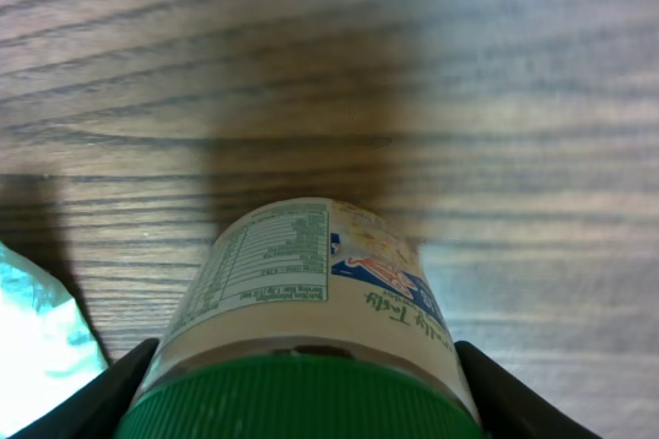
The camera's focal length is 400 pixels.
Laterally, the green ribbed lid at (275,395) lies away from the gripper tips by 5 millimetres left.
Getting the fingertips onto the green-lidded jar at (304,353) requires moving 1 millimetre left, 27 millimetres up and 26 millimetres back.
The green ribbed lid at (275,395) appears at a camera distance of 54 millimetres.
